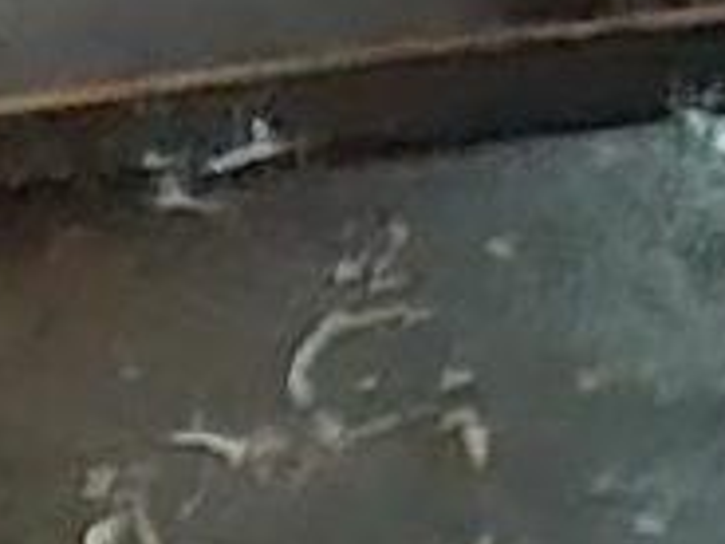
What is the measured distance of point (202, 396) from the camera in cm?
77.0

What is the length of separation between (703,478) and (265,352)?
148mm

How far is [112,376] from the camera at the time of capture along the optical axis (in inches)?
30.68

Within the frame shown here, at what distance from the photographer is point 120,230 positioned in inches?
32.61

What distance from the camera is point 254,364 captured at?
77.7 cm

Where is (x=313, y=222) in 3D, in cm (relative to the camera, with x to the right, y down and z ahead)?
(-1.6, -1.6, 82.1)

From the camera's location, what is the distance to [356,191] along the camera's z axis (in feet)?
2.736

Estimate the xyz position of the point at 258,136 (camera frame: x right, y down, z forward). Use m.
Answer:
(-0.035, -0.046, 0.839)

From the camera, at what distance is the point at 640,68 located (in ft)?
2.780

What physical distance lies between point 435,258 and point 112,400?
0.114 metres

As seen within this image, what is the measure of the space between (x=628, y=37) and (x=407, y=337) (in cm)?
14.8

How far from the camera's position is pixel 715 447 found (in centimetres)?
73.7

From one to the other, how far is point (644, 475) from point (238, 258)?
0.541 feet

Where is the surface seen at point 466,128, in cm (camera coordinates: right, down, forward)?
(3.7, -5.1, 85.9)

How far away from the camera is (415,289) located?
2.580 feet

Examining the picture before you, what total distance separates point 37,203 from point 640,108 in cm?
21.1

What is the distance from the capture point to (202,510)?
73.1 centimetres

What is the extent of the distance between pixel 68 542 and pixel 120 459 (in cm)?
3.6
